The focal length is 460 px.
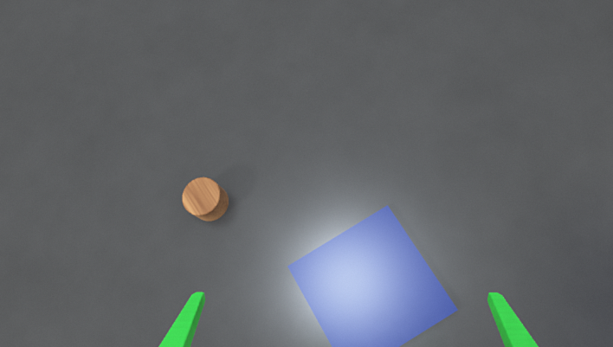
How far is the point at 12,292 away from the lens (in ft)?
1.178

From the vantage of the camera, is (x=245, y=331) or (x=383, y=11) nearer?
(x=245, y=331)

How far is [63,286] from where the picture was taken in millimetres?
354

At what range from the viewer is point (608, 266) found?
301 mm

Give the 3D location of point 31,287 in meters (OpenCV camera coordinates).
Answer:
(-0.214, 0.089, 0.358)

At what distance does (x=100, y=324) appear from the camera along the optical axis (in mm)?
340

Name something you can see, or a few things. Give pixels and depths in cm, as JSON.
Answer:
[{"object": "tile", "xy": [371, 290], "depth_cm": 31.5}, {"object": "cylinder", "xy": [205, 199], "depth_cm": 33.6}]

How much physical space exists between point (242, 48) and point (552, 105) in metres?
0.254

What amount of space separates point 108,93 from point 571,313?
0.398 m

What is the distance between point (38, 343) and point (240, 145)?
0.211m

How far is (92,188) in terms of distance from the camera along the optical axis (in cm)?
37.7

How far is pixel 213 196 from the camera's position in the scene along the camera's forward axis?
336 millimetres

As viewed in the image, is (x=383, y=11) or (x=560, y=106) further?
(x=383, y=11)

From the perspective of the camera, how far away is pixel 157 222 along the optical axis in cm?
35.9

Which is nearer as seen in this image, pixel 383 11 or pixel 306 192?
pixel 306 192

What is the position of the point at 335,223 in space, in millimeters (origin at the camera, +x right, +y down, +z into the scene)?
(21, 37, 337)

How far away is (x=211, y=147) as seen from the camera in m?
0.373

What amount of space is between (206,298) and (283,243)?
0.069 m
